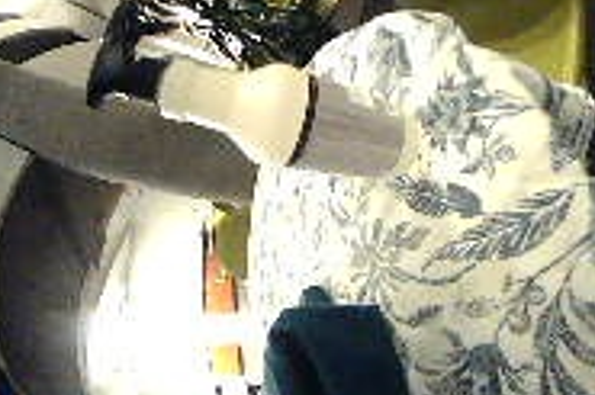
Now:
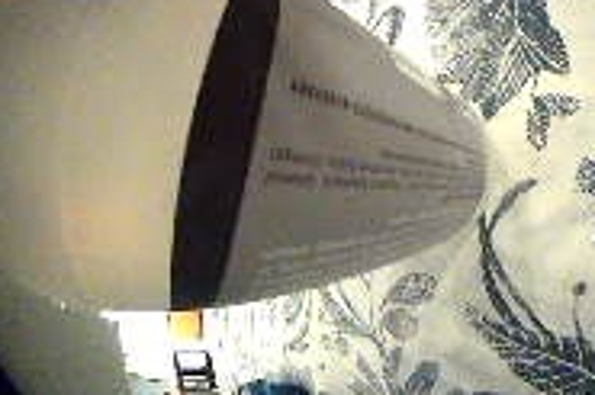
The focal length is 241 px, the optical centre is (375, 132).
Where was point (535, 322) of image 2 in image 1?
[407, 177]
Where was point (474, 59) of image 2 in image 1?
[382, 78]
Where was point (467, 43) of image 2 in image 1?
[380, 71]
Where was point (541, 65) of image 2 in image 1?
[402, 75]
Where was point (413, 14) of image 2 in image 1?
[360, 59]
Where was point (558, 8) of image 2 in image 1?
[410, 46]
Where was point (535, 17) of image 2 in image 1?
[402, 53]
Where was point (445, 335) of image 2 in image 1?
[380, 199]
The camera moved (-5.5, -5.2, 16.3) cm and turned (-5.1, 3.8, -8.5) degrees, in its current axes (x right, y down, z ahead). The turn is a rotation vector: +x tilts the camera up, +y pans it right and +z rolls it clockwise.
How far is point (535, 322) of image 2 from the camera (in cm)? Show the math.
Same point in image 1: (407, 177)
Lens distortion: too large to triangulate
Estimated depth ≈ 7.0 cm
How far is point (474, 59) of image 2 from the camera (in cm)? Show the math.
Same point in image 1: (382, 78)
Lens distortion: too large to triangulate
Estimated depth ≈ 12.7 cm
